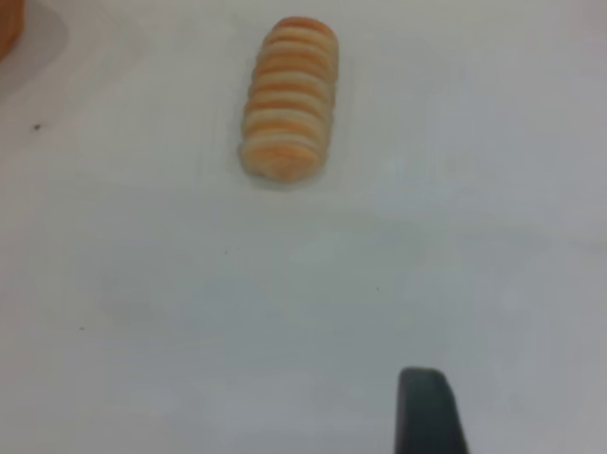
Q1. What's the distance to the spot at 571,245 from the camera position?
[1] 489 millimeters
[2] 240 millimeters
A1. [1] 489 millimeters

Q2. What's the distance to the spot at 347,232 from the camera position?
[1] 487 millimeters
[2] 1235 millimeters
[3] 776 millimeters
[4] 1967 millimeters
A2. [1] 487 millimeters

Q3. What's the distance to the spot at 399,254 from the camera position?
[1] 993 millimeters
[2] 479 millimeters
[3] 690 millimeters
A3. [2] 479 millimeters

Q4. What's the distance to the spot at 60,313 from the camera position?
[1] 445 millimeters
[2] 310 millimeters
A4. [1] 445 millimeters

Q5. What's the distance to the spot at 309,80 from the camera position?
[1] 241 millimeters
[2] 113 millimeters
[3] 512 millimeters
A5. [3] 512 millimeters

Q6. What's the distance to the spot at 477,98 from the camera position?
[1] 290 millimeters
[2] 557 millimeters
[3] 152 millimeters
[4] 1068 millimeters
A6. [2] 557 millimeters

